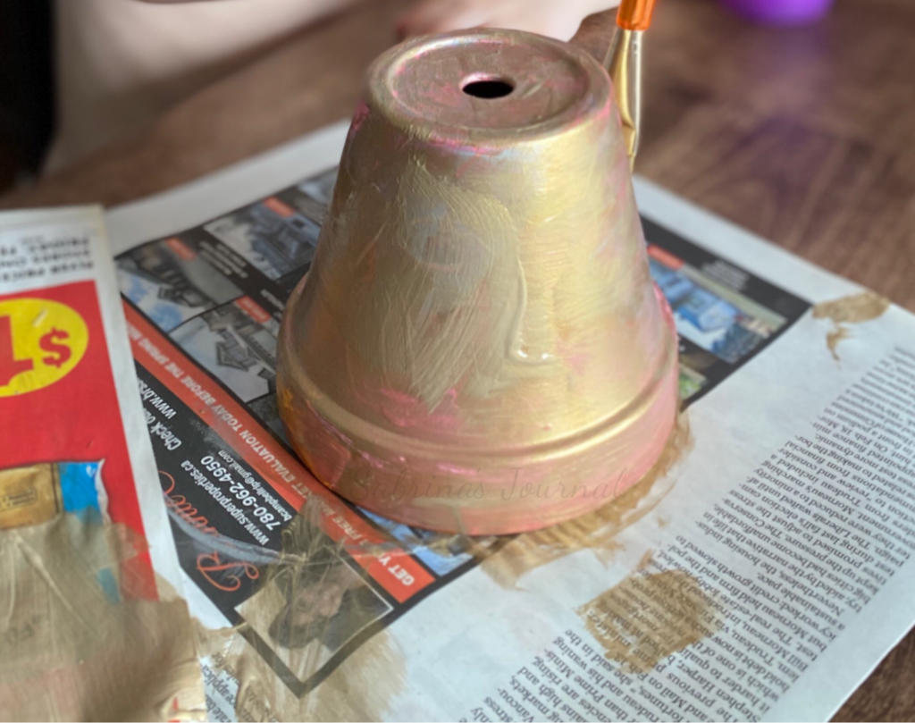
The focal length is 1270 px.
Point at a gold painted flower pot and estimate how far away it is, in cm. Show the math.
Location: (482, 298)
Opposite edges: (471, 532), (493, 30)
Apparent size = sqrt((493 - 471)^2 + (532 - 30)^2) = 502 px
Real size: about 13.5 cm
Depth = focal length * real size / apparent size = 1270 * 13.5 / 502 = 34.2 cm
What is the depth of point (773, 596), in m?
0.364
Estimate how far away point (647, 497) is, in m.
0.392
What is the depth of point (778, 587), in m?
0.366
